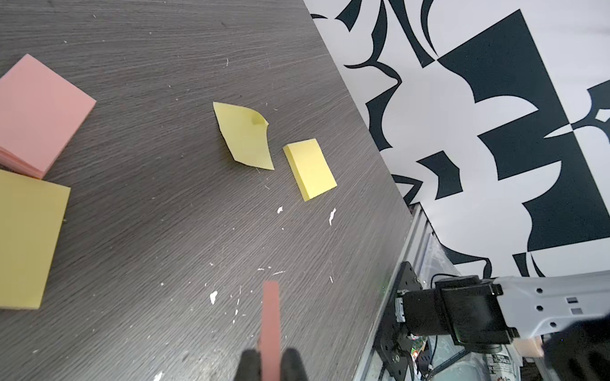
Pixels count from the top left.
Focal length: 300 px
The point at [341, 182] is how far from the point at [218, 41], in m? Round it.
About 0.27 m.
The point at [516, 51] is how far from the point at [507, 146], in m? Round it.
About 0.16 m.
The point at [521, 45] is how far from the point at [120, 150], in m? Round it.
About 0.67 m.
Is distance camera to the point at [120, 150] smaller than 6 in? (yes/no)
No.
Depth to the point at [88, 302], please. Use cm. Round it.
About 18 cm.
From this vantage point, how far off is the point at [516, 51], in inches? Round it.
About 24 in.
